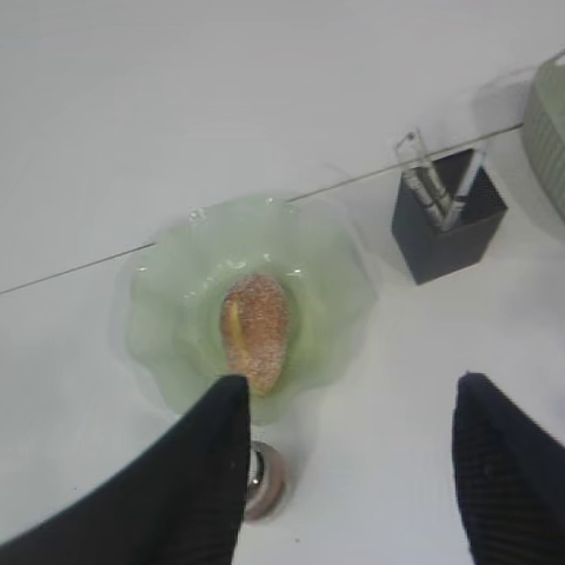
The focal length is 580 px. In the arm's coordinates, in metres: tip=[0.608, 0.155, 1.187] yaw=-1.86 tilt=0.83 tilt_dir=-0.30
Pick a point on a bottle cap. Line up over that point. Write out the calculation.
Bottle cap: at (266, 480)
Spot straight below the gripper: (336, 519)
Offset right in the picture ≈ -0.048 m
Offset up in the picture ≈ 0.018 m
Picture right, in the arm's axes = (cos(yaw), sin(yaw)) = (cos(-1.86), sin(-1.86)) = (-0.285, -0.958)
Picture up, in the arm's axes = (-sin(yaw), cos(yaw)) = (0.958, -0.285)
Move = offset right × picture right + offset up × picture up = -0.048 × (-0.285, -0.958) + 0.018 × (0.958, -0.285) = (0.031, 0.041) m
New position = tip + move = (0.608, 0.155) + (0.031, 0.041) = (0.639, 0.196) m
Distance to move = √(0.031² + 0.041²) = 0.051 m
Lined up before moving (within 0.02 m)? 0.051 ≥ 0.02, so no
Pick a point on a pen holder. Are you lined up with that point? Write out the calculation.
Pen holder: at (446, 230)
Spot straight below the gripper: (336, 519)
Offset right in the picture ≈ 0.101 m
Offset up in the picture ≈ 0.249 m
Picture right, in the arm's axes = (cos(yaw), sin(yaw)) = (cos(-1.86), sin(-1.86)) = (-0.285, -0.958)
Picture up, in the arm's axes = (-sin(yaw), cos(yaw)) = (0.958, -0.285)
Move = offset right × picture right + offset up × picture up = 0.101 × (-0.285, -0.958) + 0.249 × (0.958, -0.285) = (0.210, -0.168) m
New position = tip + move = (0.608, 0.155) + (0.210, -0.168) = (0.818, -0.013) m
Distance to move = √(0.210² + (-0.168)²) = 0.269 m
Lined up (within 0.02 m)? 0.269 ≥ 0.02, so no
